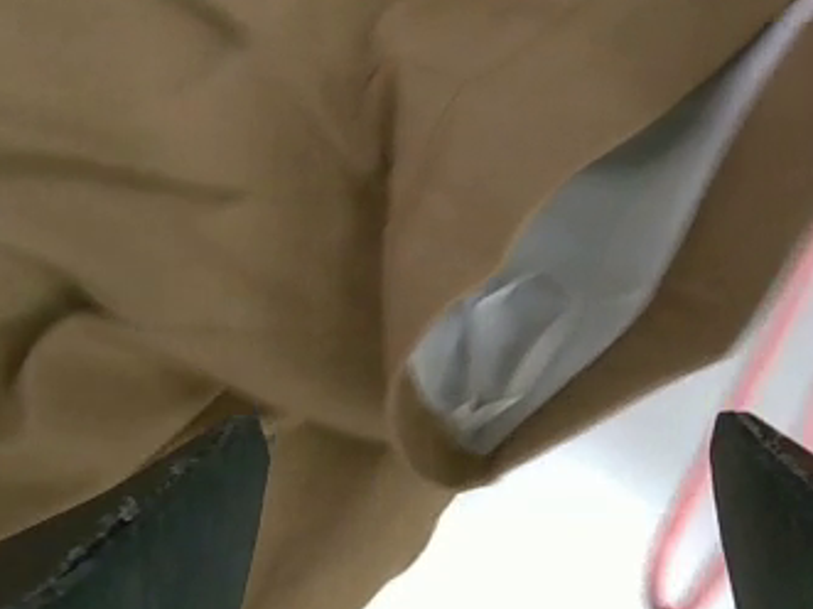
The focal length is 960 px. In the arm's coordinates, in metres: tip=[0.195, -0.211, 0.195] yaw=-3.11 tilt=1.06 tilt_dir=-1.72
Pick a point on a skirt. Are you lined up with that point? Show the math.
Skirt: at (72, 170)
Spot straight below the gripper: (334, 457)
Offset right in the picture: about -0.080 m
Offset up in the picture: about 0.085 m
Picture right, in the arm's axes = (cos(yaw), sin(yaw)) = (cos(-3.11), sin(-3.11)) = (-1.000, -0.032)
Picture up, in the arm's axes = (-sin(yaw), cos(yaw)) = (0.032, -1.000)
Move = offset right * picture right + offset up * picture up = -0.080 * (-1.000, -0.032) + 0.085 * (0.032, -1.000) = (0.083, -0.082) m
New position = tip + move = (0.195, -0.211) + (0.083, -0.082) = (0.278, -0.293) m
Length of the move = sqrt(0.083^2 + (-0.082)^2) = 0.117 m
Lined up (within 0.02 m)? 0.117 >= 0.02, so no
